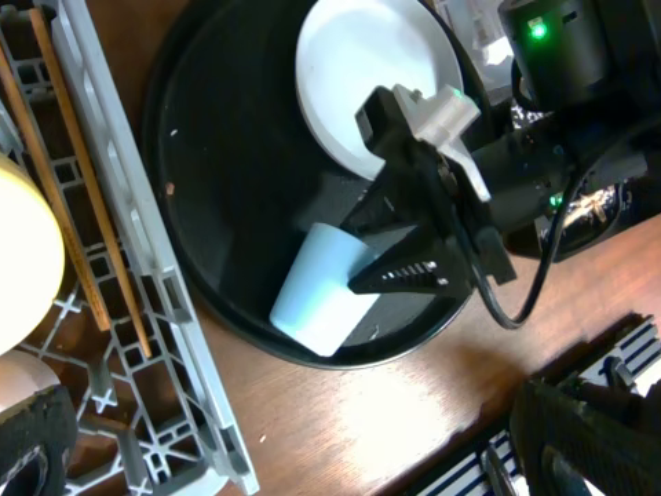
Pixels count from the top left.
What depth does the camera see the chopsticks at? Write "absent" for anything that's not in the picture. 0.286 m
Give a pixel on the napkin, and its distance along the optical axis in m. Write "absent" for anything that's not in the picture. absent
